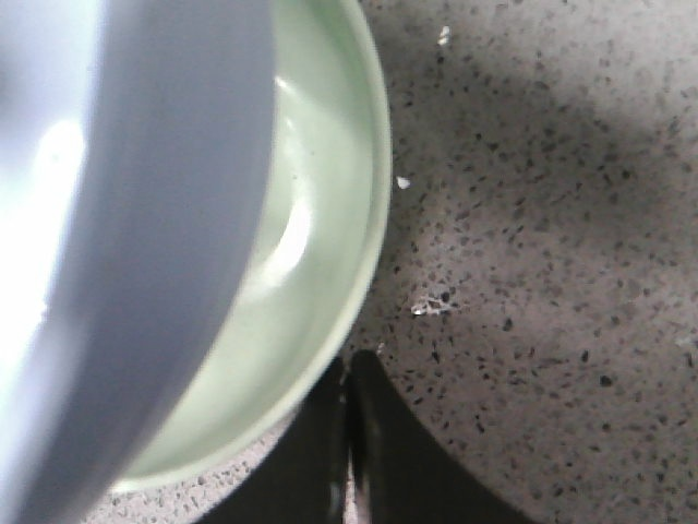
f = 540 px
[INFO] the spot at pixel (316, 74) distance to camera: 13.4 centimetres
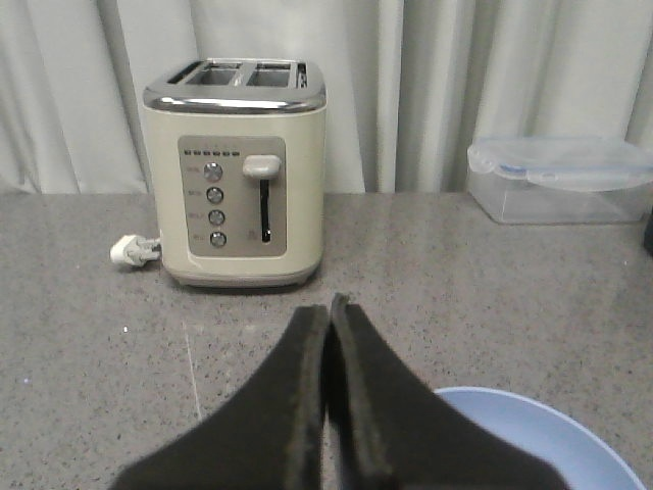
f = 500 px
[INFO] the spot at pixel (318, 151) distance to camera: 41.6 centimetres
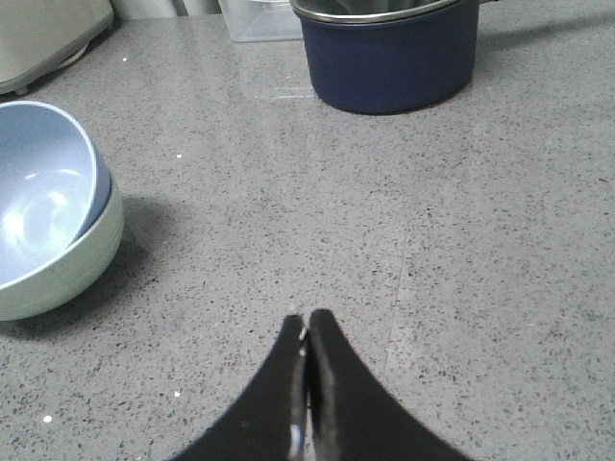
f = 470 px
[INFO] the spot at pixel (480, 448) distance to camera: 21.1 centimetres
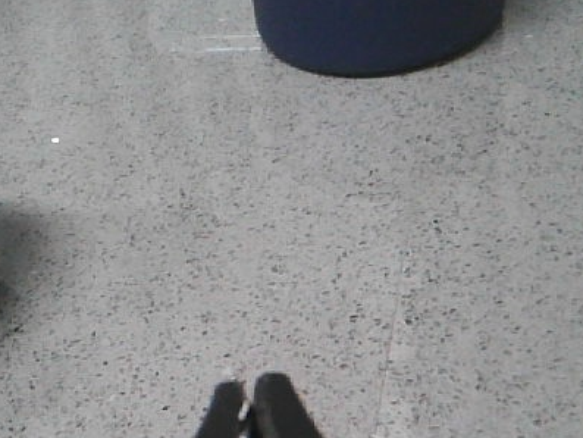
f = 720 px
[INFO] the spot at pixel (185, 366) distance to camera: 28.7 centimetres
